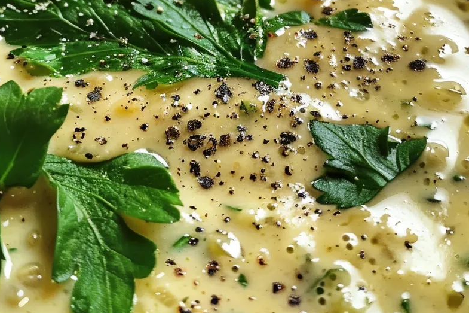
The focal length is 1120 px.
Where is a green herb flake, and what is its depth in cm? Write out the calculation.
Pixel: (359, 161)
Edges: (312, 183), (425, 146)
Apparent size = sqrt((425 - 312)**2 + (183 - 146)**2) = 119 px
Physical size ~ 2.0 cm
Distance from the camera = focal length * physical size / apparent size = 1120 * 2.0 / 119 = 18.8 cm
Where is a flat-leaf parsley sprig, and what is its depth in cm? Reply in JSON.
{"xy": [131, 26], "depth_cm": 19.5}
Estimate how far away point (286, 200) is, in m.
0.18
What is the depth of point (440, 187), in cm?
18.4
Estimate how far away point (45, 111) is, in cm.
17.4
